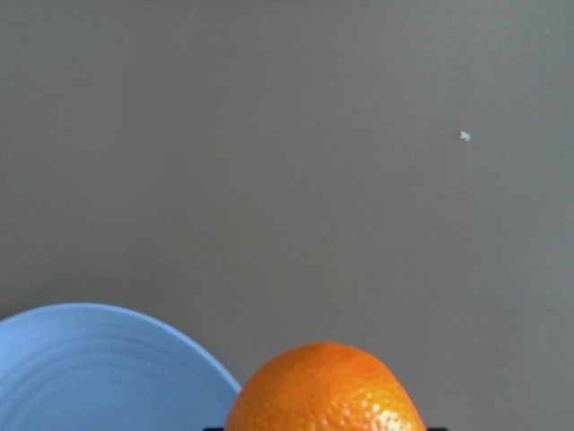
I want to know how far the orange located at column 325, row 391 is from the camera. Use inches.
I'd estimate 4.9 inches.
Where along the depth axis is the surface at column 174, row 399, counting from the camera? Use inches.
Its depth is about 9.0 inches.
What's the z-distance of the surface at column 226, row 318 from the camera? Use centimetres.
Roughly 23.8 centimetres.
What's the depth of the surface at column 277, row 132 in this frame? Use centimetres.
24.8 centimetres, roughly.
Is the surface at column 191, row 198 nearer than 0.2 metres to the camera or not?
No
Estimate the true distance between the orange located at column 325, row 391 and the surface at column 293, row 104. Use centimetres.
About 17.3 centimetres, straight-line.
